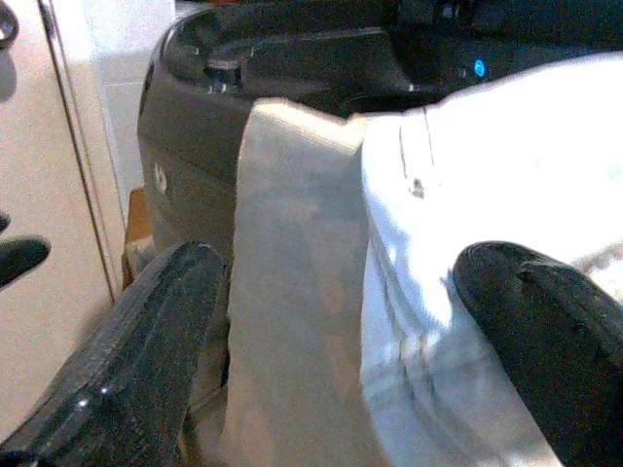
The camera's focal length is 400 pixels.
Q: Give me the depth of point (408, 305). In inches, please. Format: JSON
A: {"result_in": 3.9}
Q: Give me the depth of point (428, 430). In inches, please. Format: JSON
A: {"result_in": 3.7}
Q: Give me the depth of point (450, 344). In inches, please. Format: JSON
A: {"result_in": 3.6}
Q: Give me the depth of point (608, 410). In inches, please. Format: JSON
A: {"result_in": 2.4}
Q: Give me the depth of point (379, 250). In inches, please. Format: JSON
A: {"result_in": 4.6}
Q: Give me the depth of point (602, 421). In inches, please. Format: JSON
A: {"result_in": 2.4}
